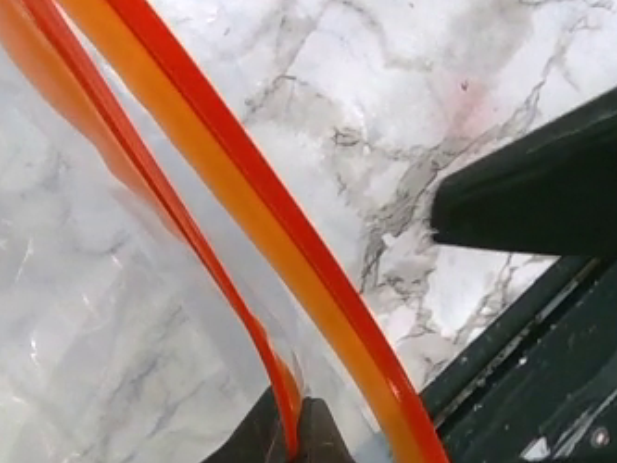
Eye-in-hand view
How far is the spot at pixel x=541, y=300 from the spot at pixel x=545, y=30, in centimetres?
13.7 centimetres
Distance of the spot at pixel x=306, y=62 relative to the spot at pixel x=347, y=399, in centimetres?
About 15.2 centimetres.
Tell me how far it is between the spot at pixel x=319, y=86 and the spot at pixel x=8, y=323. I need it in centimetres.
Looks like 16.0 centimetres.
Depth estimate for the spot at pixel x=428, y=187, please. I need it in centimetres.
34.7 centimetres.
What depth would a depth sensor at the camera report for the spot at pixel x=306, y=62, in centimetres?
About 31.8 centimetres.
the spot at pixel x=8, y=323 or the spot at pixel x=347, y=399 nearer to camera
The spot at pixel x=8, y=323.
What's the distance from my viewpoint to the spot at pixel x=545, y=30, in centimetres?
Roughly 37.1 centimetres from the viewpoint.
